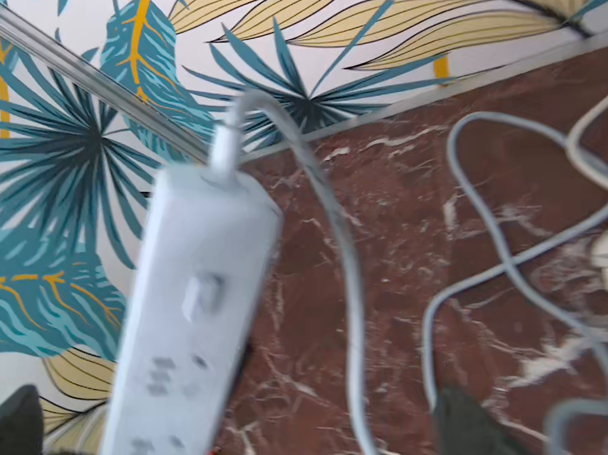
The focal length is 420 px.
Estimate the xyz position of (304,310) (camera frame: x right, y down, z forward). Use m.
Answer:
(-0.006, 0.103, 0.603)

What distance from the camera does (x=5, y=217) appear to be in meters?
0.612

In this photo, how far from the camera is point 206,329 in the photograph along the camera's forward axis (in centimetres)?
15.8

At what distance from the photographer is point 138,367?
155 millimetres

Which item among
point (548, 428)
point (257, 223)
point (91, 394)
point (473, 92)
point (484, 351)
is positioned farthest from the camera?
point (91, 394)

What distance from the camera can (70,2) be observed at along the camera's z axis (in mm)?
573

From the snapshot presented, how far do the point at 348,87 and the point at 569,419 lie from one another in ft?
1.479

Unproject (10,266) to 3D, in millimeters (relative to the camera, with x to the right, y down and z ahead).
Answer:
(-475, 61, 617)

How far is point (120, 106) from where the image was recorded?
759mm

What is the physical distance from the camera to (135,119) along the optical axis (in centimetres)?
78.6

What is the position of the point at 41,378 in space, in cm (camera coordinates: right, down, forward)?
(-42.9, 22.8, 64.9)

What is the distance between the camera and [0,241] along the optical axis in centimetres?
60.5

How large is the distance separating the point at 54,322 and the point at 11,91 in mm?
377

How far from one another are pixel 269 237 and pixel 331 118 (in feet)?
1.989

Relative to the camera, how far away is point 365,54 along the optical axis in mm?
584

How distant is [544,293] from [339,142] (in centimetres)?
35.0

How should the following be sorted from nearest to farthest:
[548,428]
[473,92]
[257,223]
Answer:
[257,223] → [548,428] → [473,92]

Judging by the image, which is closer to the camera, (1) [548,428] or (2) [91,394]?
(1) [548,428]

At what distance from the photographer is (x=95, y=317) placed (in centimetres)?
72.1

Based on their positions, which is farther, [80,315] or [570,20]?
[80,315]

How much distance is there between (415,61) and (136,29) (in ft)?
1.408

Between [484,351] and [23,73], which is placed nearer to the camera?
[484,351]

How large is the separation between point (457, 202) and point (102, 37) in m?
0.593
